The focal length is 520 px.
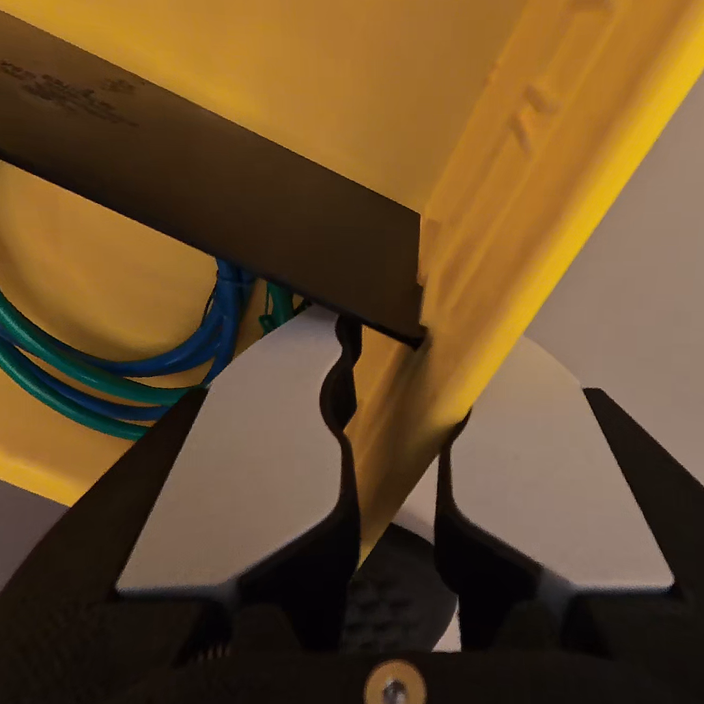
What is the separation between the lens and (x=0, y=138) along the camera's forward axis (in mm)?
105

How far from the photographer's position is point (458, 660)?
54 millimetres

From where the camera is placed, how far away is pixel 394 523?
0.256 metres

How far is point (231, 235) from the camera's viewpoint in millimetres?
110

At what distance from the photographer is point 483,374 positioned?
86 mm

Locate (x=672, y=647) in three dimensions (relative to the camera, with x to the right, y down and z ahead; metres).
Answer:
(0.035, 0.032, 0.056)

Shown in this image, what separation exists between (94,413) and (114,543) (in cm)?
15.2

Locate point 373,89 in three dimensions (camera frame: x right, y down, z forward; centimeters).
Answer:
(0.7, -7.9, 15.3)

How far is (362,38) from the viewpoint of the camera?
147 millimetres

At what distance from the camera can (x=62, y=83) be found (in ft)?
0.455

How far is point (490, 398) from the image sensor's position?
92mm

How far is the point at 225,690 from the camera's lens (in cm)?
5.4

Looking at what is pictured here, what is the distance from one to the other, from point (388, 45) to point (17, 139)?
9.6 centimetres

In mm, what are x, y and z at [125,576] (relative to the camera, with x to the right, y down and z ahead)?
(-27, 27, 69)
